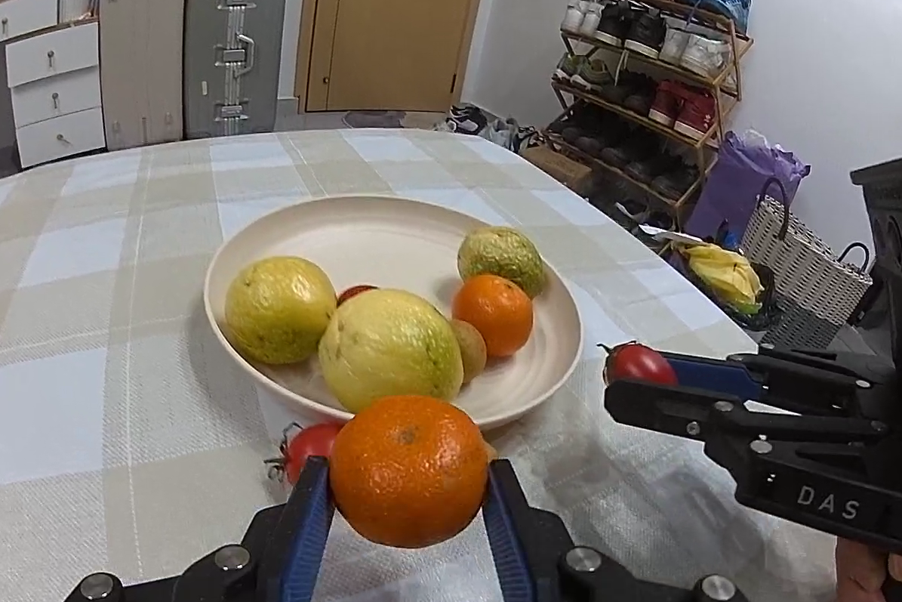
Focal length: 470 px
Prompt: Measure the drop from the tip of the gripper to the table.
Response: roughly 4.5 centimetres

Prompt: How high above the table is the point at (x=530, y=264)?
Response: roughly 3.9 centimetres

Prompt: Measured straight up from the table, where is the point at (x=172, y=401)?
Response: roughly 0.0 centimetres

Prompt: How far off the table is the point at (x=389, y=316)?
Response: roughly 5.6 centimetres

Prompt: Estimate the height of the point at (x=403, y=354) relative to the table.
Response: roughly 4.9 centimetres

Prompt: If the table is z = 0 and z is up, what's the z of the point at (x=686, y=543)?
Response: roughly 0.0 centimetres

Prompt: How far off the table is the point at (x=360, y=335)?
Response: roughly 5.1 centimetres

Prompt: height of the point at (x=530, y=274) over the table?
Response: roughly 3.4 centimetres

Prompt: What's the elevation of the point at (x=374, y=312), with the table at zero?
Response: roughly 5.5 centimetres

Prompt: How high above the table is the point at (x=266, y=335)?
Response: roughly 3.3 centimetres

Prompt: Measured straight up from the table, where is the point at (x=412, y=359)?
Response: roughly 4.8 centimetres

